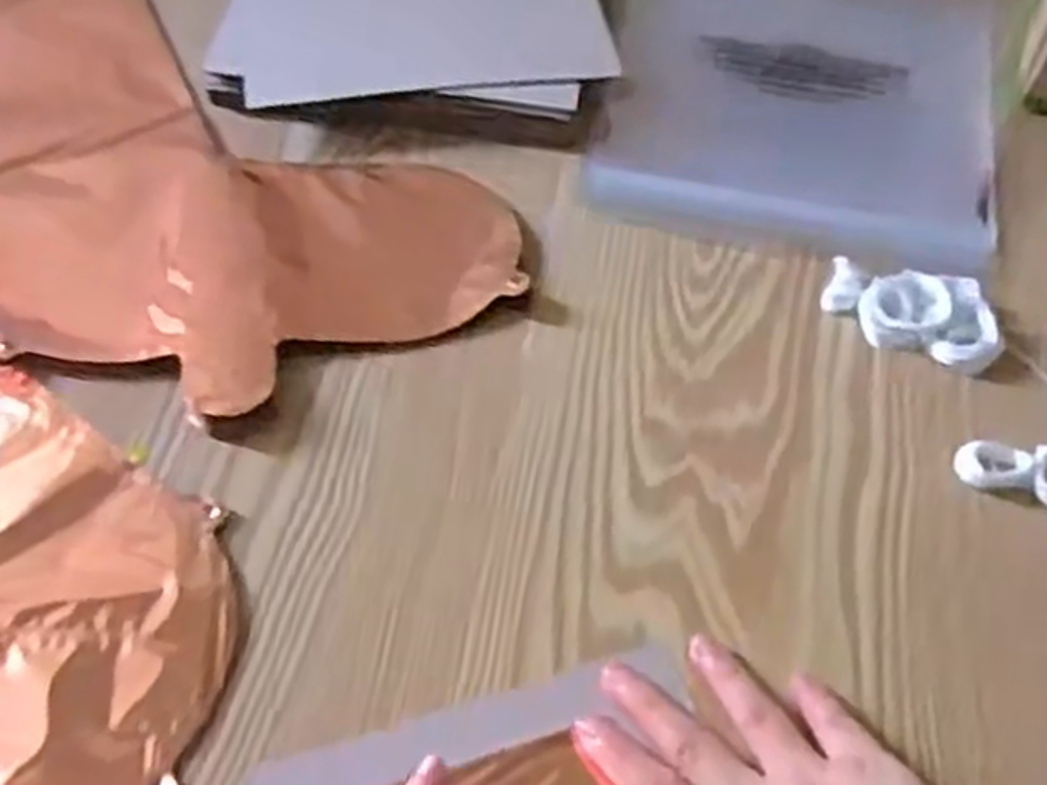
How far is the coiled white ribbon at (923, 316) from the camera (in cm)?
51.8
